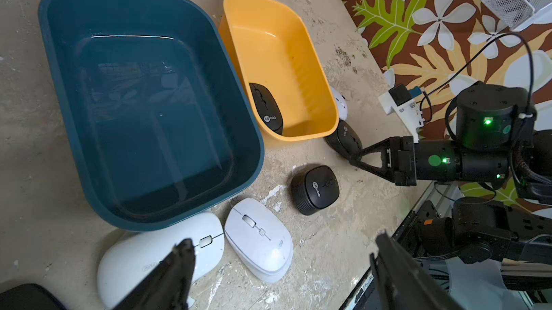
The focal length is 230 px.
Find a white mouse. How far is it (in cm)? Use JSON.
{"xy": [259, 237], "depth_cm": 26.5}
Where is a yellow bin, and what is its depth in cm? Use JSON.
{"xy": [263, 33], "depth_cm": 44.2}
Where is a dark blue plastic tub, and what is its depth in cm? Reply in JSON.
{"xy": [164, 135], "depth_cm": 27.4}
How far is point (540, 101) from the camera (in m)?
0.522
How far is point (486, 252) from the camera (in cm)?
35.7
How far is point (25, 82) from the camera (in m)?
0.225
